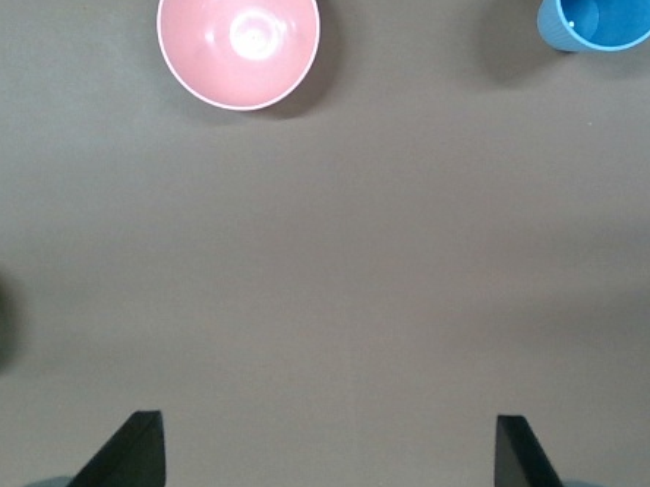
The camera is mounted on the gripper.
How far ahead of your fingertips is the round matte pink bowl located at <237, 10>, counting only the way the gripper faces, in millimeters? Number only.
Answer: 365
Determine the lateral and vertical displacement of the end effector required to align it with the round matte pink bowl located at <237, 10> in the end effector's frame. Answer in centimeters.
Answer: left 10.5, up 20.7
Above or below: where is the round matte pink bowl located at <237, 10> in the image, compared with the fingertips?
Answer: above
